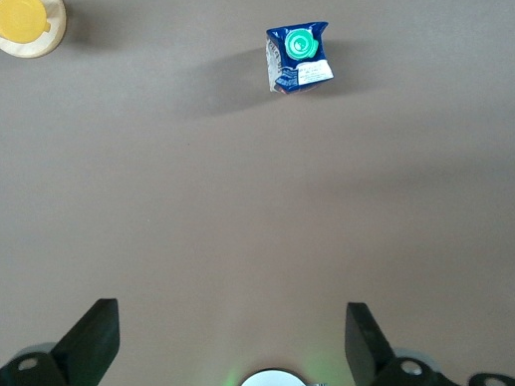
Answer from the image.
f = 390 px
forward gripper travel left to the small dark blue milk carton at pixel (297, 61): 28.1 centimetres.
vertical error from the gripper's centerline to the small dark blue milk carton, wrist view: 16.8 centimetres up.
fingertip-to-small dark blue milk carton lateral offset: 5.5 centimetres right.
